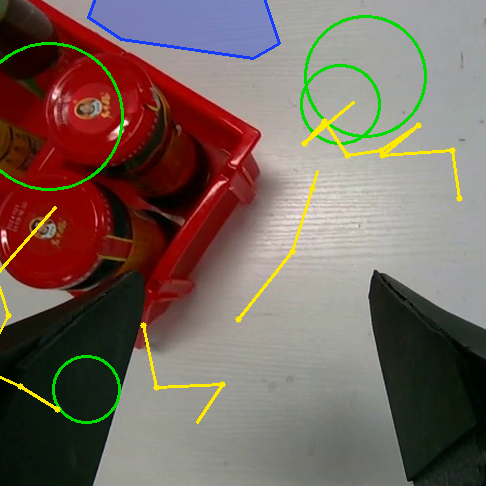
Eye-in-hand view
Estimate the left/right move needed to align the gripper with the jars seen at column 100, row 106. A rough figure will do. 89 mm left.
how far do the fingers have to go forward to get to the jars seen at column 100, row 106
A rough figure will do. That'd be 119 mm.
